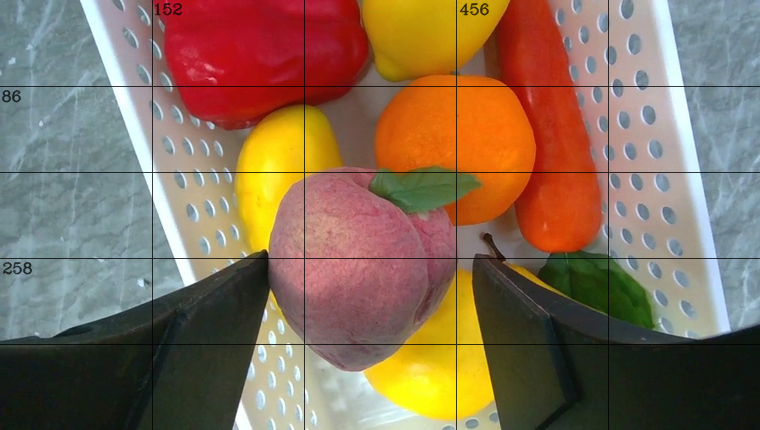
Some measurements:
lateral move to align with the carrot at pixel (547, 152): right 0.087 metres
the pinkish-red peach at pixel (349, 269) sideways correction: left 0.005 metres
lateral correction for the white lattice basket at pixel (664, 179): right
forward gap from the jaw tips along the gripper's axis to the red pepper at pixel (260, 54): 0.074 metres
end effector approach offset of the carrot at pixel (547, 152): 0.069 metres
